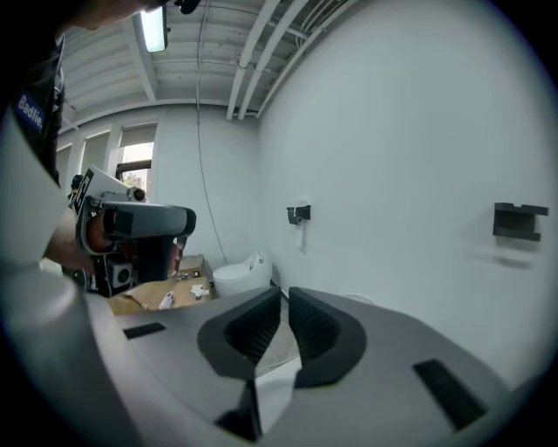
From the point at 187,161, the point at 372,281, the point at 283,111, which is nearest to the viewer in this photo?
the point at 372,281

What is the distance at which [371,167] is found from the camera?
0.521 metres

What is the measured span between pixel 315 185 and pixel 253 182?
122.4cm

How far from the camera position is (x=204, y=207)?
63.71 inches

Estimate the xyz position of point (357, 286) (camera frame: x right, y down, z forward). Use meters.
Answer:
(0.419, 0.366, 0.627)

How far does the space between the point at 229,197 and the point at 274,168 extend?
30.26 inches

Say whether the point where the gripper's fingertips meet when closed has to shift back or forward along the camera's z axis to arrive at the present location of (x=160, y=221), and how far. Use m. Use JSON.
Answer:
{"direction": "back", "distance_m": 0.018}

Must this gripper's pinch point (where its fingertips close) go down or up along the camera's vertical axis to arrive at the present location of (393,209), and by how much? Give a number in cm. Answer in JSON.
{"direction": "up", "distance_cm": 10.0}

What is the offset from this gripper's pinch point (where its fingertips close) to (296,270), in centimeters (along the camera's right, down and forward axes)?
(14.3, 41.0, 108.1)

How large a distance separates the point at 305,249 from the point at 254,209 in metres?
1.115

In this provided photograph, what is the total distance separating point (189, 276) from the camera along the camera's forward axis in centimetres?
110.1

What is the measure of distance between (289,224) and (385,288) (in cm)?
89.9

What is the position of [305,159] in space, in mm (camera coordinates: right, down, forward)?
(176, -470, 937)

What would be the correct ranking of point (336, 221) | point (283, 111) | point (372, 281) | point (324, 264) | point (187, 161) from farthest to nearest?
point (187, 161), point (283, 111), point (324, 264), point (336, 221), point (372, 281)

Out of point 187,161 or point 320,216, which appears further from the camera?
point 187,161

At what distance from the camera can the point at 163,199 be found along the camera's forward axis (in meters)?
1.368

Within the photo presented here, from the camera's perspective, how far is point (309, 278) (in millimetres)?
1016

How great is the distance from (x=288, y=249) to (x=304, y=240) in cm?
30.5

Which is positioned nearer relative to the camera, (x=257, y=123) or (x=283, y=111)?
(x=283, y=111)

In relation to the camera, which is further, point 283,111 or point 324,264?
point 283,111

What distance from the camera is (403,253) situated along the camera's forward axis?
41.9 cm

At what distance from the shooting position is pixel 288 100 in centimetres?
103.3

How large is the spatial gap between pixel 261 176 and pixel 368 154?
1.491 m

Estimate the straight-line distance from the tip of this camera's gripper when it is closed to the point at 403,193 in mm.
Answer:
600

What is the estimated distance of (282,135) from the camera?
1189 millimetres

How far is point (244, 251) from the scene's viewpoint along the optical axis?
1.866 meters

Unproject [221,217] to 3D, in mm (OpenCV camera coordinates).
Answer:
(-839, -45, 1720)
